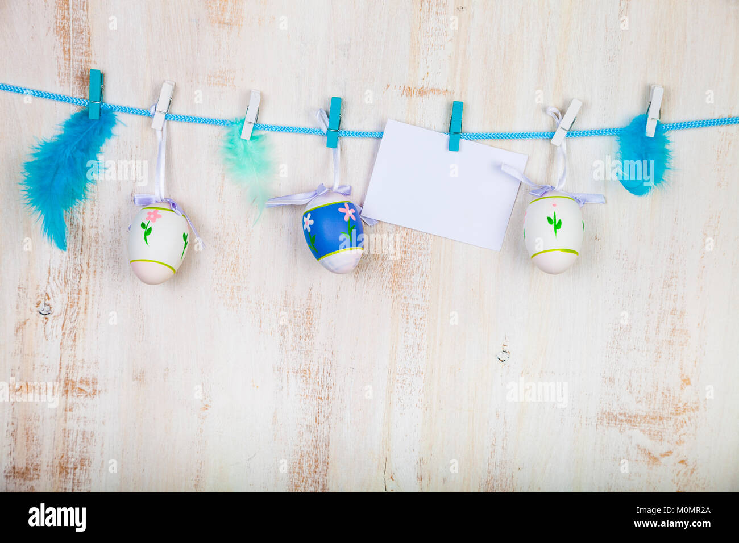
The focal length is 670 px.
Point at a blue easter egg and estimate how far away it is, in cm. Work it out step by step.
Pixel: (334, 232)
Opposite edges: (323, 194), (345, 272)
Apparent span = √((345 - 323)² + (272 - 194)²) = 81 px
Actual span ≈ 5.5 cm
Distance from the camera = focal length × actual span / apparent span = 670 × 5.5 / 81 = 45.5 cm
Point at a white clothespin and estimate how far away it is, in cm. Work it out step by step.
Pixel: (654, 108)
Opposite edges: (650, 137), (657, 85)
Apparent span = √((657 - 650)² + (137 - 85)²) = 52 px
Actual span ≈ 3.7 cm
Distance from the camera = focal length × actual span / apparent span = 670 × 3.7 / 52 = 47.7 cm
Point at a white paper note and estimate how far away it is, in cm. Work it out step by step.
Pixel: (442, 186)
Opposite edges: (374, 167), (513, 204)
Apparent span = √((513 - 374)² + (204 - 167)²) = 144 px
Actual span ≈ 10.3 cm
Distance from the camera = focal length × actual span / apparent span = 670 × 10.3 / 144 = 47.9 cm
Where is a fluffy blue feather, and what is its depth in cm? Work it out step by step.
Pixel: (63, 171)
Opposite edges: (41, 228), (103, 109)
Apparent span = √((103 - 41)² + (228 - 109)²) = 134 px
Actual span ≈ 9.4 cm
Distance from the camera = focal length × actual span / apparent span = 670 × 9.4 / 134 = 47.0 cm
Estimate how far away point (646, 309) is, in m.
0.49
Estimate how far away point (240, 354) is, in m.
0.49
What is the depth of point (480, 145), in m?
0.48
